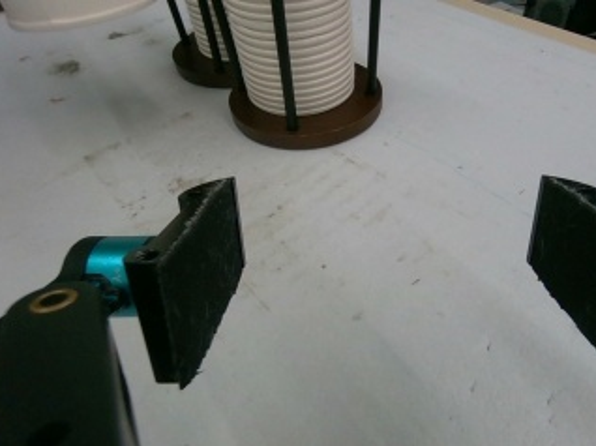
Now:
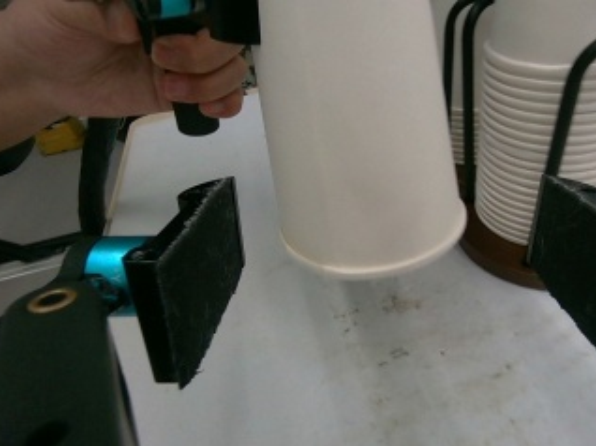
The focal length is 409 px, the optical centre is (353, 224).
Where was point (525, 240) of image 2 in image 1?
[284, 111]
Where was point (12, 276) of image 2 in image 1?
out of view
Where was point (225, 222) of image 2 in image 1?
on the gripper
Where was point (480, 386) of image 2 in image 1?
[257, 226]
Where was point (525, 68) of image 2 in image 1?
out of view
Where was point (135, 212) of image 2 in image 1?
out of view
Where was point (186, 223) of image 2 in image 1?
on the gripper
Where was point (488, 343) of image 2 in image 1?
[263, 195]
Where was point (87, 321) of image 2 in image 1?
on the gripper
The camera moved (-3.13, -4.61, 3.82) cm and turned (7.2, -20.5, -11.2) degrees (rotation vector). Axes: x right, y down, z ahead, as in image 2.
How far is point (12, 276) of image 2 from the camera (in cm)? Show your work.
Same point in image 1: out of view, so can't triangulate
Estimated depth ≈ 129.4 cm
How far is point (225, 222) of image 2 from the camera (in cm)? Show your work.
Same point in image 1: it moves with the camera, so can't triangulate
Estimated depth ≈ 10.1 cm
